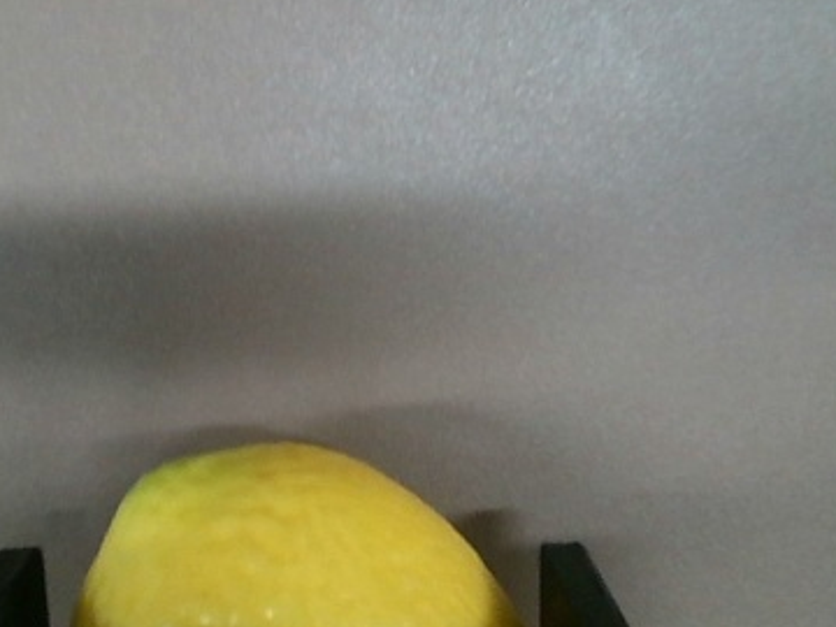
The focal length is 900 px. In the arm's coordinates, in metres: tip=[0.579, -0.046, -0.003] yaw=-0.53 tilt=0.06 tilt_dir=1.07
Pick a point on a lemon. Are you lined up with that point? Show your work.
Lemon: pixel (303, 621)
Spot straight below the gripper: (295, 565)
Offset right in the picture ≈ 0.004 m
Offset up in the picture ≈ 0.011 m (measured in the arm's xy plane; from this camera angle, the point appears below the landing spot)
Picture right, in the arm's axes = (cos(yaw), sin(yaw)) = (cos(-0.53), sin(-0.53)) = (0.863, -0.506)
Picture up, in the arm's axes = (-sin(yaw), cos(yaw)) = (0.506, 0.863)
Move = offset right × picture right + offset up × picture up = 0.004 × (0.863, -0.506) + 0.011 × (0.506, 0.863) = (0.009, 0.007) m
Target = tip + move = (0.579, -0.046) + (0.009, 0.007) = (0.588, -0.039) m
Length of the move = √(0.009² + 0.007²) = 0.011 m
Lined up (within 0.02 m)? 0.011 < 0.02, so yes
